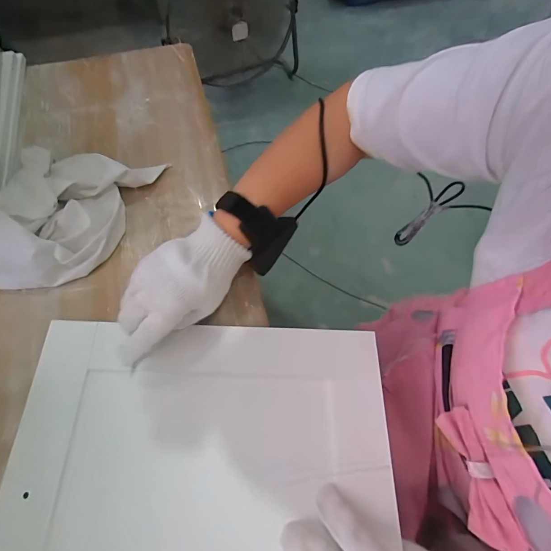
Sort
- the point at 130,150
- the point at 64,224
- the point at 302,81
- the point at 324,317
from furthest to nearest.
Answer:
the point at 302,81, the point at 324,317, the point at 130,150, the point at 64,224

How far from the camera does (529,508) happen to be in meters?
0.238

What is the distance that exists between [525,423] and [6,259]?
0.461m

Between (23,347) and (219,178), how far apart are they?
29.6 centimetres

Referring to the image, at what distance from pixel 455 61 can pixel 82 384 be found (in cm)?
42.7

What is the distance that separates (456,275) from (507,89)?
1059mm

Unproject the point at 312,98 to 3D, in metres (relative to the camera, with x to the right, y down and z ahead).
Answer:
(0.173, -0.841, 1.549)

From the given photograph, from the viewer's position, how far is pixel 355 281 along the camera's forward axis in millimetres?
1229

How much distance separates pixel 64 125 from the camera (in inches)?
18.53

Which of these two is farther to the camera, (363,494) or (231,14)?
(231,14)

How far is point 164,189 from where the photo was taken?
1.413ft

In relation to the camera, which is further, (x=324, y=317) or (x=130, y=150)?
(x=324, y=317)

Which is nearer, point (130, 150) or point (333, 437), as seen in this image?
point (333, 437)

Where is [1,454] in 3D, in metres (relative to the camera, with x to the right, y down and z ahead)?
(-0.258, 0.166, 0.324)

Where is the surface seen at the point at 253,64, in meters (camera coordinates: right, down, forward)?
(-0.109, -1.006, 1.529)

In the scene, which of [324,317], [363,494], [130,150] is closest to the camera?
[363,494]

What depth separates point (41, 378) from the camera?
325 millimetres

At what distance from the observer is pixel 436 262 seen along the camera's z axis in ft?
3.870

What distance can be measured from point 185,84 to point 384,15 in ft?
5.622

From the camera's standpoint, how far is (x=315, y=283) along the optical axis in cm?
122.8

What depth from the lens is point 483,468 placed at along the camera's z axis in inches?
11.37

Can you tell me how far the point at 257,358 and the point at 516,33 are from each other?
0.329 m

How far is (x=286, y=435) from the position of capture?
33.8 cm
